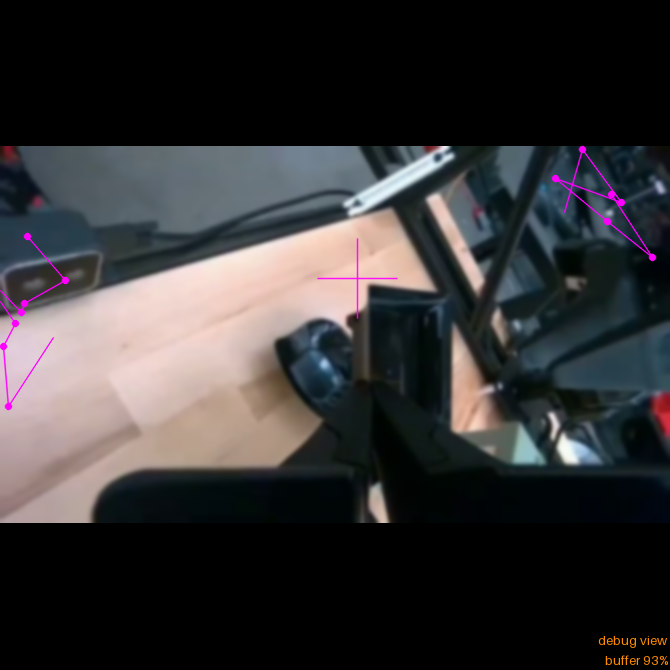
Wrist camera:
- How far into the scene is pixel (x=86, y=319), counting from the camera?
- about 208 mm
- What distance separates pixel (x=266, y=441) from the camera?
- about 259 mm
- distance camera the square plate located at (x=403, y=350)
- about 126 mm
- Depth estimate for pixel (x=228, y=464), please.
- about 236 mm
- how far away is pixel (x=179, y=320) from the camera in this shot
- about 245 mm
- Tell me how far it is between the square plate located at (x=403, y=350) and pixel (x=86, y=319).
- about 199 mm
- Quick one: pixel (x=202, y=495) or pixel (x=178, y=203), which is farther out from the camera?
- pixel (x=178, y=203)
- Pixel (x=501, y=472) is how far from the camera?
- about 35 mm
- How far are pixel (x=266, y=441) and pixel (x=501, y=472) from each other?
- about 245 mm
